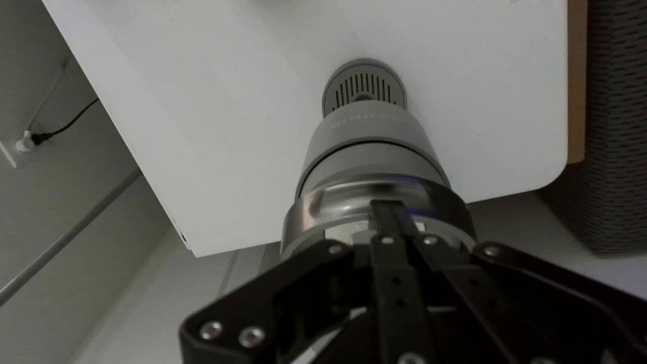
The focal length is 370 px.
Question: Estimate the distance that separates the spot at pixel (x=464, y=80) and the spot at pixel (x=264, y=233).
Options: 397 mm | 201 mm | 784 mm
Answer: 397 mm

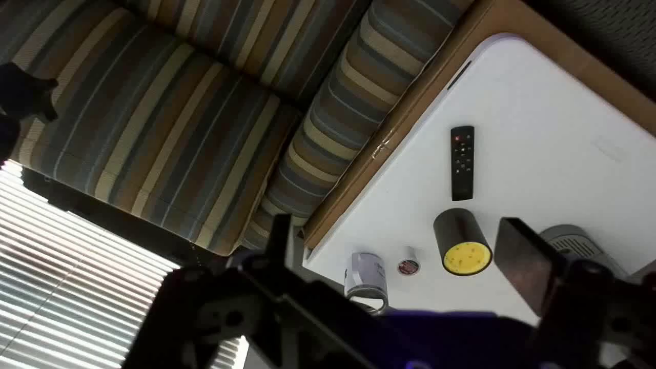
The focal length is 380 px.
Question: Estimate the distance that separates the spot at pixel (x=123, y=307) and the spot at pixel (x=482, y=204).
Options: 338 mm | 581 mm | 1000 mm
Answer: 1000 mm

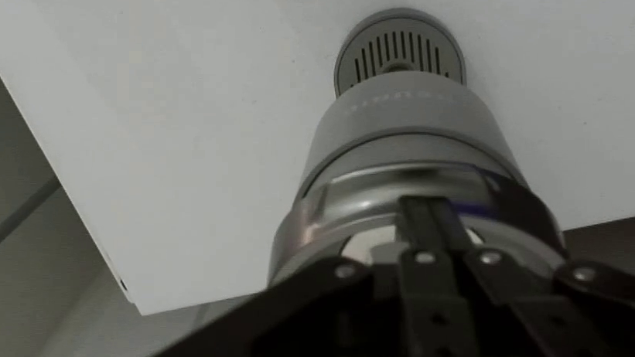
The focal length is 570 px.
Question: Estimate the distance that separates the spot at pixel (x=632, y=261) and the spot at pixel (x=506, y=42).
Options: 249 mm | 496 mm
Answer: 496 mm

